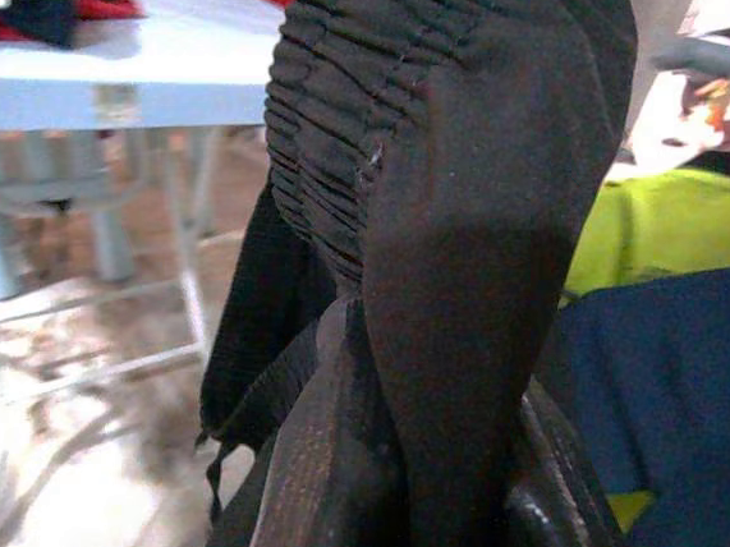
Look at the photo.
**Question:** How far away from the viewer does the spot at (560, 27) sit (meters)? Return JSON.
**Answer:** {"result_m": 0.07}

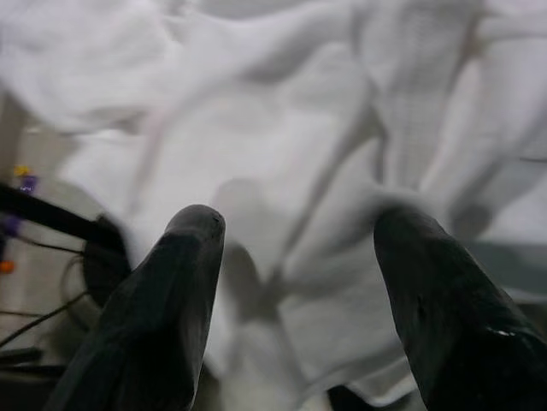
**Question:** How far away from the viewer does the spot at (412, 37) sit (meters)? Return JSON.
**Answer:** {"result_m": 0.12}

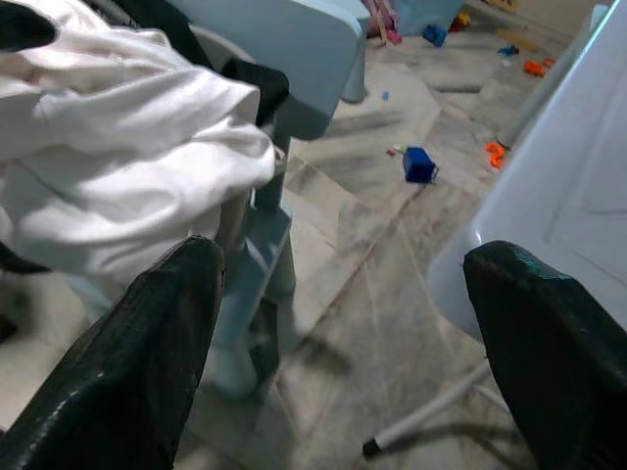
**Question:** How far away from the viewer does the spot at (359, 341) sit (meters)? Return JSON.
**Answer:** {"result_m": 0.92}

